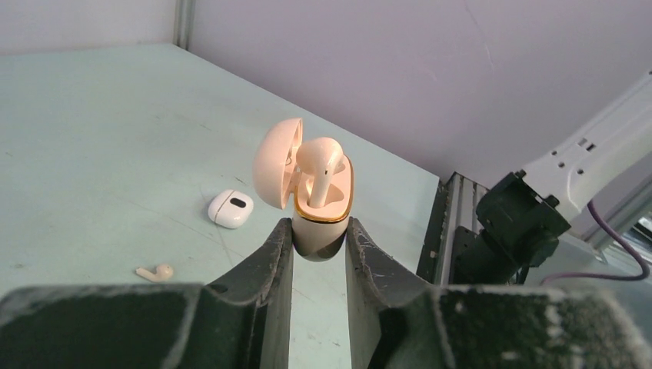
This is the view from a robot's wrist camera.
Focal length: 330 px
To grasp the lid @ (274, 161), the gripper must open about 15 mm.
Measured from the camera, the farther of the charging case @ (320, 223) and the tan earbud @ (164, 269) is the tan earbud.
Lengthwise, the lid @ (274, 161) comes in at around 33 mm.
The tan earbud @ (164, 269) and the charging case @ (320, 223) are 245 mm apart.
